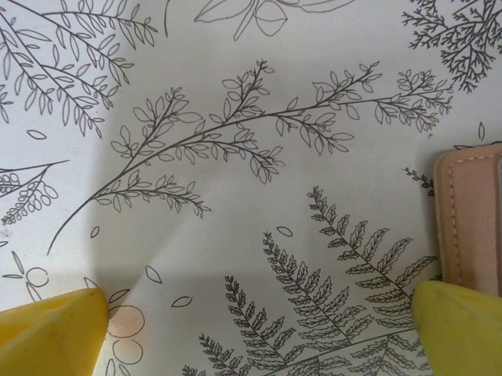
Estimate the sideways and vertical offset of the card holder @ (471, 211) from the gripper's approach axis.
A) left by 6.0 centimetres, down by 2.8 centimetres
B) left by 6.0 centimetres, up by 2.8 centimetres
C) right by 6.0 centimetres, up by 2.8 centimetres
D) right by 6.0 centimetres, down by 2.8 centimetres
C
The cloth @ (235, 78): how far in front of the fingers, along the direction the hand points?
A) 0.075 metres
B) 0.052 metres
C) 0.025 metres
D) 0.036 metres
C
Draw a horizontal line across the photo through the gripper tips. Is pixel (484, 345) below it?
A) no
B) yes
B
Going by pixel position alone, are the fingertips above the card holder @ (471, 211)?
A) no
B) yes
A
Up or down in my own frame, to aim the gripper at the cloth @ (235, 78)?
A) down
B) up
B
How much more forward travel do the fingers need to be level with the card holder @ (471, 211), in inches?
0.2 inches
